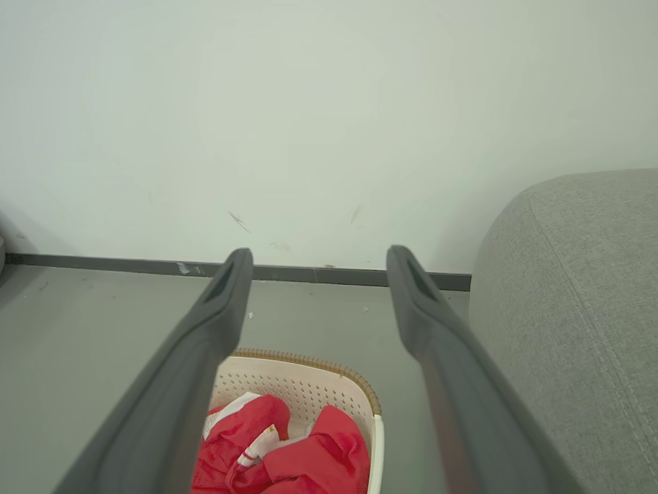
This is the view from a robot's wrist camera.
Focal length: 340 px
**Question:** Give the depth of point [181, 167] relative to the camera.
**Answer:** 653 millimetres

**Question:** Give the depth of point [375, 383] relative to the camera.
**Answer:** 584 millimetres

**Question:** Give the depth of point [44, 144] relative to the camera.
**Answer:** 678 millimetres

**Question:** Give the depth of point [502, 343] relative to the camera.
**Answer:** 354 millimetres

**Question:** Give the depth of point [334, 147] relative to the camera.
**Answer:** 571 millimetres

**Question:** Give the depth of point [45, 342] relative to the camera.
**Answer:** 717 millimetres

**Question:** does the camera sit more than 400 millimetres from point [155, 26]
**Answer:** Yes

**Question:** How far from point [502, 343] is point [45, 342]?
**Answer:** 912 millimetres

